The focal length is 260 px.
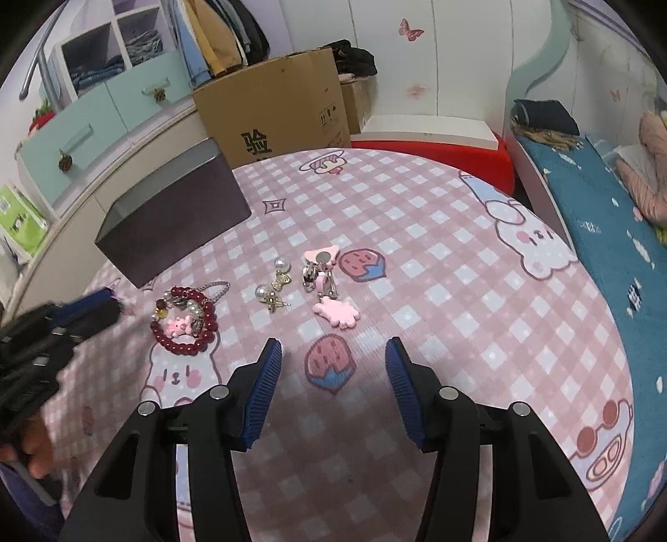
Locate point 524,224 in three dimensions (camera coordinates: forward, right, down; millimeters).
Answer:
(159, 149, -43)

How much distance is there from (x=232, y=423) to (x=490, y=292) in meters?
0.146

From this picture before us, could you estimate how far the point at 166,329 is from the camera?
0.164 metres

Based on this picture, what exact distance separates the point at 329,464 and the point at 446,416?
2.55 inches

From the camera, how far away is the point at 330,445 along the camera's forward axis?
10.4 centimetres

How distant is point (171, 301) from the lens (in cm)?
17.6

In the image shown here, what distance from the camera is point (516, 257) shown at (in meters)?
0.143

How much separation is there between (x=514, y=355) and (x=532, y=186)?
1.010 m

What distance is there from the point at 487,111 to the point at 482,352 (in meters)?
1.447

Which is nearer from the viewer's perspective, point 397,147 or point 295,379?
point 295,379

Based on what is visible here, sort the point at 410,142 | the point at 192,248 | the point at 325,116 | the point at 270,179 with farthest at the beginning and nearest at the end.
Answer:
the point at 410,142 → the point at 325,116 → the point at 270,179 → the point at 192,248

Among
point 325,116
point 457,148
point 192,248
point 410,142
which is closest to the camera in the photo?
point 192,248

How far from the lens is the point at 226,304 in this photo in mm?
167

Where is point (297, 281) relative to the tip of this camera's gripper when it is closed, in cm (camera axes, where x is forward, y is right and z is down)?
(3.9, -2.6, -3.5)

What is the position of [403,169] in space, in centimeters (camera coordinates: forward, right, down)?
(22.7, 6.6, -10.6)

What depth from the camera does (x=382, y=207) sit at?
197 millimetres

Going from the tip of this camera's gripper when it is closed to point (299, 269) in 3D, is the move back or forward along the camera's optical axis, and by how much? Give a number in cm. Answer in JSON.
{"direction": "forward", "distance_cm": 4.4}

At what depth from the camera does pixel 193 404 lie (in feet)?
0.217

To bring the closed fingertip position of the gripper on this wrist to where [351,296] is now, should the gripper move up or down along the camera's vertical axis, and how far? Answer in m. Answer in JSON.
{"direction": "up", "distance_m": 0.026}

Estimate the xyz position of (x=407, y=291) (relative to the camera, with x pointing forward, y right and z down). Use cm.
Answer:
(14.7, 4.3, 0.7)

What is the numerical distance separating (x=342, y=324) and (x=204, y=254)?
145 millimetres

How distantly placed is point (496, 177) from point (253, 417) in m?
1.257

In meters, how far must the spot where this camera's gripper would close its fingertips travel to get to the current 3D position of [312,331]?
0.021

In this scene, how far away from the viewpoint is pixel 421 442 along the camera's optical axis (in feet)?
0.207

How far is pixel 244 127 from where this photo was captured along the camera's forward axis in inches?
28.93
